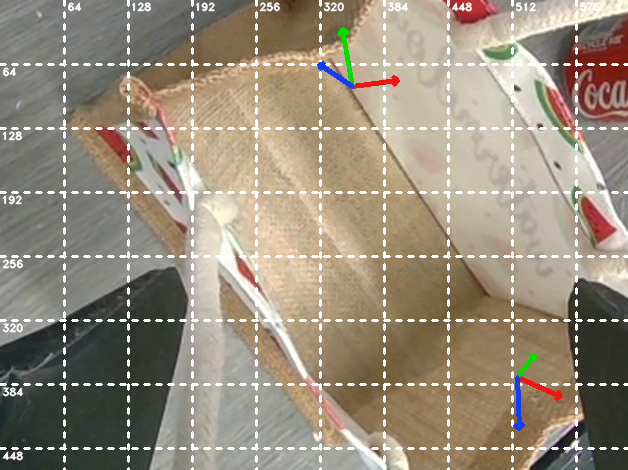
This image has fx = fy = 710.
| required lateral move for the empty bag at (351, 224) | Left. |
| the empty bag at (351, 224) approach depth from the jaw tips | 6.3in. |
